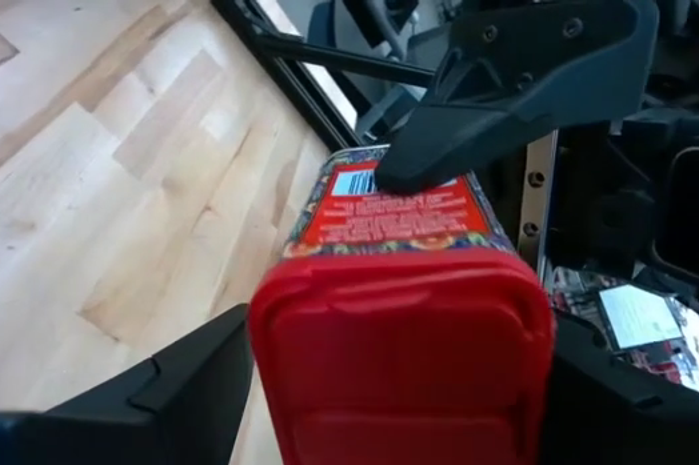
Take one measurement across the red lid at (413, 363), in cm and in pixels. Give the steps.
Real size ≈ 4.7 cm
Edge pixels: (258, 363), (548, 363)
Apparent size = 548 - 258 = 290 px
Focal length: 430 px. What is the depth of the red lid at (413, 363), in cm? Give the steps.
Depth = focal length × real size / apparent size = 430 × 4.7 / 290 = 7.0 cm
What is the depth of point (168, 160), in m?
0.388
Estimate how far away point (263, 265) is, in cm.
44.6
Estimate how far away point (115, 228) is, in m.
0.321
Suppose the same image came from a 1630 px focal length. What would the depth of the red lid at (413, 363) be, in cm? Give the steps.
Depth = focal length × real size / apparent size = 1630 × 4.7 / 290 = 26.4 cm
